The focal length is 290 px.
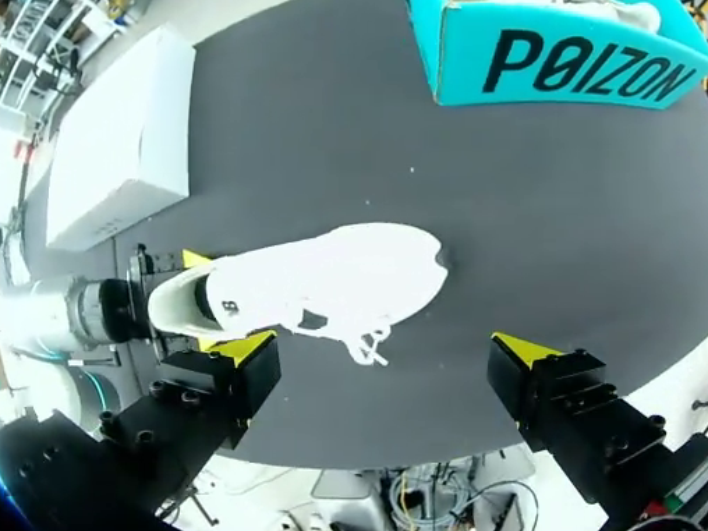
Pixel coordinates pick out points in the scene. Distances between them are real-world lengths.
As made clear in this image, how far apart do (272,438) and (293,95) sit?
1.478 ft

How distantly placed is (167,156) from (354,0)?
0.352 meters

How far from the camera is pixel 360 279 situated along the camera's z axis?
246 millimetres

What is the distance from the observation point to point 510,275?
280mm

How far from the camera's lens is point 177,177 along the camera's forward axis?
0.339 metres

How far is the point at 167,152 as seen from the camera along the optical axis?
32.0cm

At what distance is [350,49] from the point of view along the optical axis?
0.312 metres

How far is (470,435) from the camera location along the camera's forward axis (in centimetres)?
29.1

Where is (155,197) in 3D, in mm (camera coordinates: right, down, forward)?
(-272, -82, 327)

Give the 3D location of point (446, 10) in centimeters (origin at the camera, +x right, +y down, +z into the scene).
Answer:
(6.1, -18.1, 14.4)

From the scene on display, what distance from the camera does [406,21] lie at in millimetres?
296

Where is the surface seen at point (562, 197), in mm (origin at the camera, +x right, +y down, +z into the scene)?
(232, -72, 264)

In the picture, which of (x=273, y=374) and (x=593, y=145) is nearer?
(x=273, y=374)

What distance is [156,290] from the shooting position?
0.791ft

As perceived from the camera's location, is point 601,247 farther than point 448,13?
Yes

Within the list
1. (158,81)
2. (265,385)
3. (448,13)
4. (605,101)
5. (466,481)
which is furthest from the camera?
(466,481)

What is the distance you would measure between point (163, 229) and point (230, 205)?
134mm

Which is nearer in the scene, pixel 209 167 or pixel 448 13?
pixel 448 13

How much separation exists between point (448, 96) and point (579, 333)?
0.312 meters

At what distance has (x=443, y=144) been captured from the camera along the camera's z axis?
0.292 m

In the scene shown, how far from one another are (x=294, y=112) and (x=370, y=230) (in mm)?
195

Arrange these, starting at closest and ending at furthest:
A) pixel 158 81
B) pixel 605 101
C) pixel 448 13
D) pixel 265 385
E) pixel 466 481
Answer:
pixel 265 385 → pixel 448 13 → pixel 605 101 → pixel 158 81 → pixel 466 481
